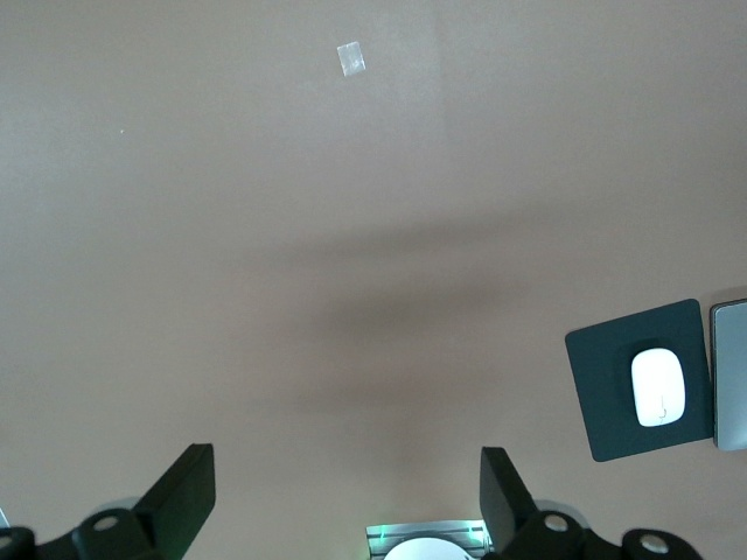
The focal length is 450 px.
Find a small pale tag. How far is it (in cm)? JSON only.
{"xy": [351, 60], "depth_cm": 48.4}
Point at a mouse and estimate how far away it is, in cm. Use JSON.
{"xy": [656, 389], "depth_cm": 56.8}
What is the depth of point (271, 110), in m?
0.506
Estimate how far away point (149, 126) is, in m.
0.520
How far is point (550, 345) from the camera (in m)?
0.574
